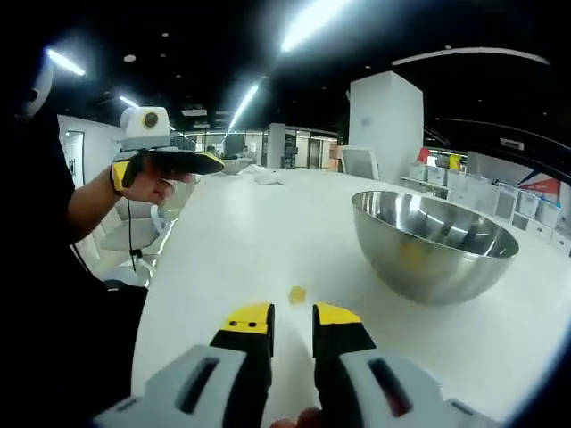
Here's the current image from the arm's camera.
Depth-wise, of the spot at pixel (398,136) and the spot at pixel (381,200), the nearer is the spot at pixel (381,200).
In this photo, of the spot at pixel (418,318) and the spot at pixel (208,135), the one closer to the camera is the spot at pixel (418,318).
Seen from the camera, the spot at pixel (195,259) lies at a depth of 212 millimeters.
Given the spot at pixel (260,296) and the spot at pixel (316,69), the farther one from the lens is the spot at pixel (316,69).
